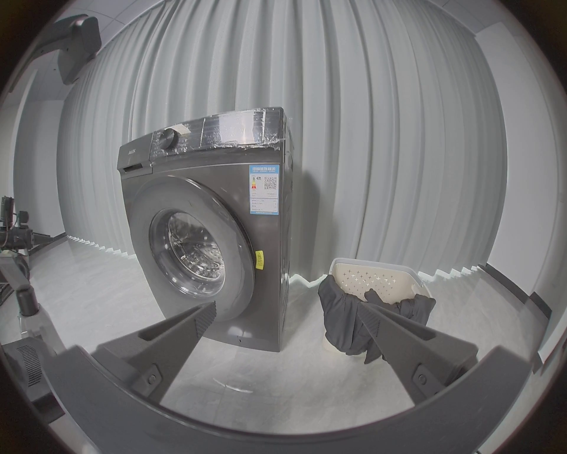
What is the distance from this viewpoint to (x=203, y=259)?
52.6 cm

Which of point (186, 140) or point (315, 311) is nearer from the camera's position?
point (186, 140)

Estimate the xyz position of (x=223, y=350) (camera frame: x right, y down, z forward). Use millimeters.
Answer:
(-269, 546, 541)

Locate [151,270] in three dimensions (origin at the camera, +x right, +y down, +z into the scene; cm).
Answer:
(-48.5, 15.9, 44.3)

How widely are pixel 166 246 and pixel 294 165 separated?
0.73 m

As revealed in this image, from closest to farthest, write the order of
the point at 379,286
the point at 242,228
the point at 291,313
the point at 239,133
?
the point at 239,133 < the point at 242,228 < the point at 379,286 < the point at 291,313

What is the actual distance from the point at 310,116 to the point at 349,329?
3.295ft

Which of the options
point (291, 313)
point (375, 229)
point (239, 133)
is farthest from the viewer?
point (375, 229)

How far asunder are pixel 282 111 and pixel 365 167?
2.143 feet

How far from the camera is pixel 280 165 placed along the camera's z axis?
0.32 metres

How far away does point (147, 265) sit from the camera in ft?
1.43

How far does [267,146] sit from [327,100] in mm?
679

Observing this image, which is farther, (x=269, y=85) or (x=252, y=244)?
(x=269, y=85)

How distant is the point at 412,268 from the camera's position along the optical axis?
3.057 feet

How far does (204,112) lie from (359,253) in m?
1.38

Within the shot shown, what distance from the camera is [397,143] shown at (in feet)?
2.31

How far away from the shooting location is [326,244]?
97.6 cm

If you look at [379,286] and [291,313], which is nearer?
[379,286]

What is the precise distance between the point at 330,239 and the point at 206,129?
910 mm

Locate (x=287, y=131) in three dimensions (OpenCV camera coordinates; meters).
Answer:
(0.008, -0.230, 0.331)

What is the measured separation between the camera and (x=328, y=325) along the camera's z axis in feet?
1.41

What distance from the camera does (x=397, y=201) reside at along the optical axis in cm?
85.3

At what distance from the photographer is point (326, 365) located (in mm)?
487
